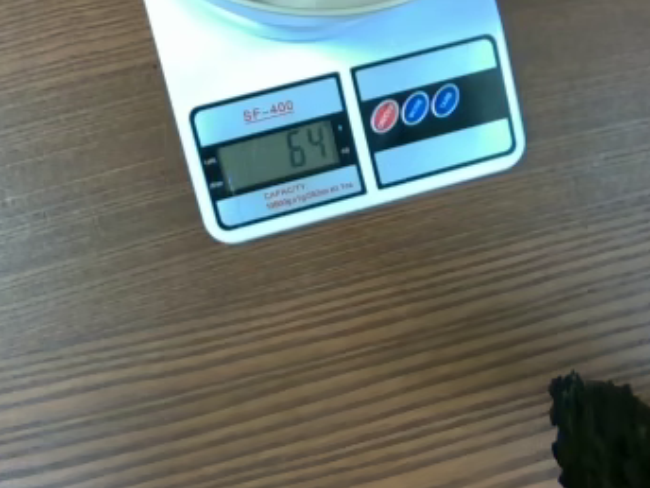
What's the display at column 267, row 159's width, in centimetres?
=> 2.1 cm
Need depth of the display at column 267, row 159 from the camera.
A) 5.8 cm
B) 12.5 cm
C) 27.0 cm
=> C
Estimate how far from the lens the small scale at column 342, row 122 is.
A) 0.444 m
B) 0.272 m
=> B
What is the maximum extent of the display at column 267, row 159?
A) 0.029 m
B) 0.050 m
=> B
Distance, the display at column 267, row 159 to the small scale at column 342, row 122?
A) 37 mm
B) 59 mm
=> A
